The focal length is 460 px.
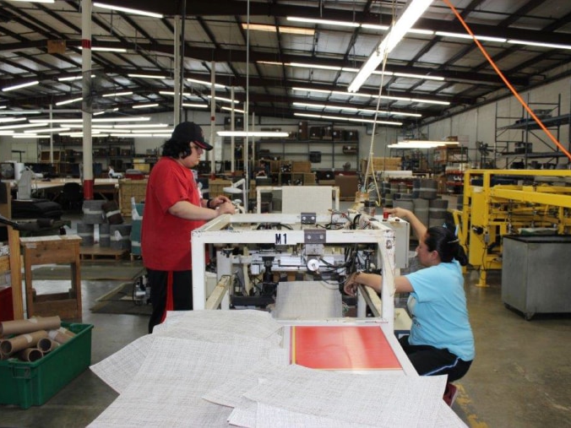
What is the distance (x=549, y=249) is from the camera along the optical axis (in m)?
4.38

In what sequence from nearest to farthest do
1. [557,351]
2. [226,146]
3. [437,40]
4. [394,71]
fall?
[557,351] < [437,40] < [394,71] < [226,146]

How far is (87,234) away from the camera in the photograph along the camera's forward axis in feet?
24.3

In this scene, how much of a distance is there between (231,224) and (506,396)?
6.92 ft

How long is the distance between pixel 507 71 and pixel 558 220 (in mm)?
7546

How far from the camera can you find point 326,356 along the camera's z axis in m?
1.43

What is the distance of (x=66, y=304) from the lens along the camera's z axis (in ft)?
14.3

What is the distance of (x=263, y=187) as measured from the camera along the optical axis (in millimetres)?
5028

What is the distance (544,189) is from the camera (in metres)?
4.75

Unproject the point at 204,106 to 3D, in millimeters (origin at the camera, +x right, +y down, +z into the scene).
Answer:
(-3595, -4790, 20655)

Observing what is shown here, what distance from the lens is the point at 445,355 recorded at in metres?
2.23

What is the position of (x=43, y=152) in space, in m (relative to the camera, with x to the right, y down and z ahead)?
(-10.43, -2.66, 20.14)

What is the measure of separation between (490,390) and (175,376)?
264cm

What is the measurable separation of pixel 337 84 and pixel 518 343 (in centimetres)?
1194

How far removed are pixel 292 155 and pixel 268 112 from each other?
233 centimetres

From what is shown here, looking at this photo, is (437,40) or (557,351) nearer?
(557,351)

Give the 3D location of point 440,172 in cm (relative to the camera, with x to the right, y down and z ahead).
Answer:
(531, -142, 1561)

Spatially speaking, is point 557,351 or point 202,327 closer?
point 202,327

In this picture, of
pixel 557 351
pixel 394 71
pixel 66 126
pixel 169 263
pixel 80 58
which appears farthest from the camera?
pixel 66 126

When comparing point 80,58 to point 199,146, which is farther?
point 80,58

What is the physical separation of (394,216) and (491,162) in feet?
37.1

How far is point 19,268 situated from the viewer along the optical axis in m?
3.25

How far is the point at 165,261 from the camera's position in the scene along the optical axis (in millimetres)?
2419
